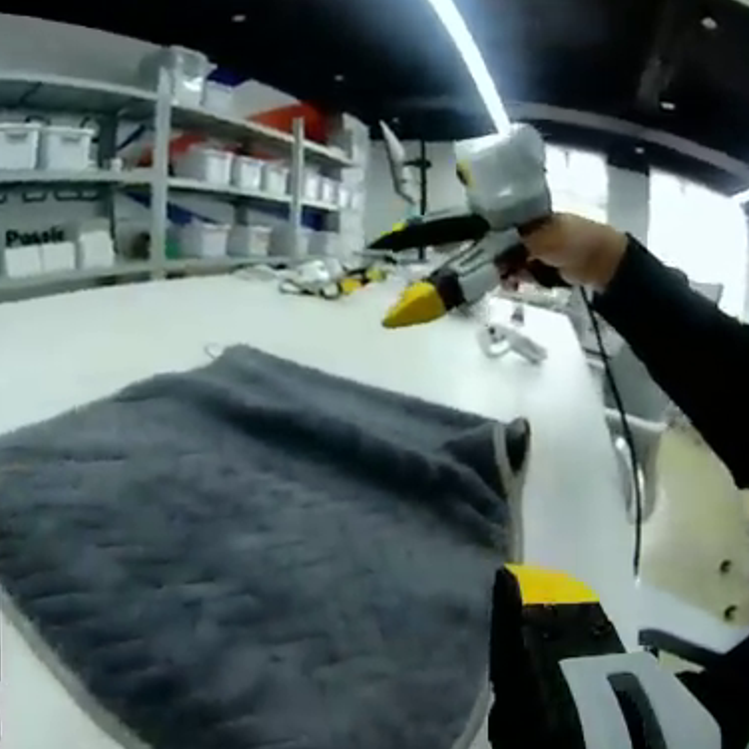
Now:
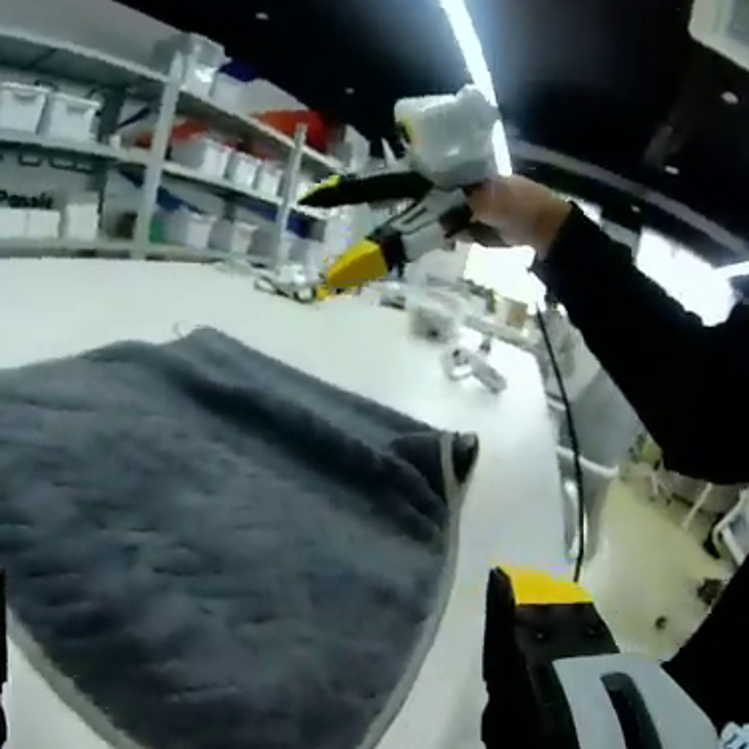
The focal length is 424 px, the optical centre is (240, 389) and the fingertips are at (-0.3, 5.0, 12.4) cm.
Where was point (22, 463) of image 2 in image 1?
[65, 526]
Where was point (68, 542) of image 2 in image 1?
[126, 606]
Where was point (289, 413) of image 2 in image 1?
[334, 429]
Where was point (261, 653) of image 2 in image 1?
[328, 701]
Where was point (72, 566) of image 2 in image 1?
[134, 632]
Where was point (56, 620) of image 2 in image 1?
[127, 689]
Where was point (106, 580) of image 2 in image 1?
[169, 643]
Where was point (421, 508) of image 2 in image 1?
[480, 509]
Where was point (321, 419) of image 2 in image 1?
[369, 433]
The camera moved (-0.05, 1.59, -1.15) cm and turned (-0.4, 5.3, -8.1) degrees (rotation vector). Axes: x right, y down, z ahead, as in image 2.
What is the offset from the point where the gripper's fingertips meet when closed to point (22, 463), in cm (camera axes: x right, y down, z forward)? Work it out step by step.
Match in image 1: (65, 526)
Lens distortion: too large to triangulate
Depth ≈ 20.9 cm
Right of the camera ≈ -12.0 cm
Down from the camera ≈ 4.1 cm
From the fingertips = (right, down, depth) - fingertips = (-12.0, 4.1, 20.9) - (-0.3, 5.0, 12.4) = (-11.7, -0.9, 8.5) cm
Between the fingers? no
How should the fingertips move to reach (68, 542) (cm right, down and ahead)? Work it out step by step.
Match in image 1: (126, 606)
Lens distortion: too large to triangulate
Depth ≈ 17.0 cm
Right of the camera ≈ -7.7 cm
Down from the camera ≈ 6.9 cm
From the fingertips = (right, down, depth) - fingertips = (-7.7, 6.9, 17.0) - (-0.3, 5.0, 12.4) = (-7.4, 1.9, 4.6) cm
Between the fingers? no
